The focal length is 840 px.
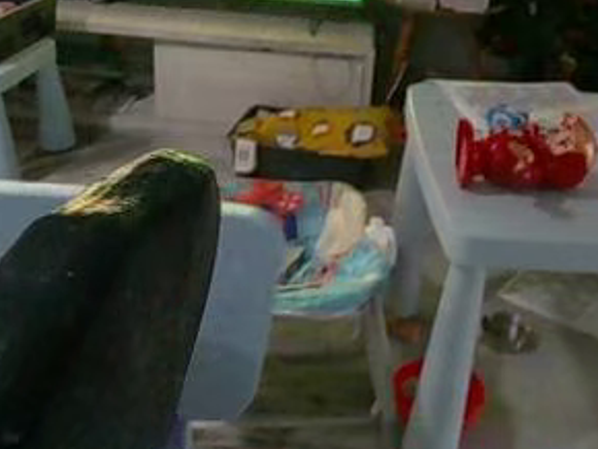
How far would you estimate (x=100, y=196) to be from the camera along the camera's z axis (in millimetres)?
86

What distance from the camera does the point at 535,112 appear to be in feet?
4.291

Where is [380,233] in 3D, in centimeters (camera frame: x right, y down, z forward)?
(12.3, 1.0, 126.9)

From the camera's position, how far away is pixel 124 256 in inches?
2.95

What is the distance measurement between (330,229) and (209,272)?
138.2cm

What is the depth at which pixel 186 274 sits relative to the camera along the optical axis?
0.091 m

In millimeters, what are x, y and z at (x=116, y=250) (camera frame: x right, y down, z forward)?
(-15, 2, 75)

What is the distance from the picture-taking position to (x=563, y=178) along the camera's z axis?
106.5 cm

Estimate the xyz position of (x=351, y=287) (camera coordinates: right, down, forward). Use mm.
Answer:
(71, 80, 1132)

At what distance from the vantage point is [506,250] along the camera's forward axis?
3.277 feet

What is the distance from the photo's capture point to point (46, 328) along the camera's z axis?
68mm

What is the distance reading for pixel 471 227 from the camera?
1017mm

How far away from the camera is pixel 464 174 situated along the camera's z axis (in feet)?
3.543
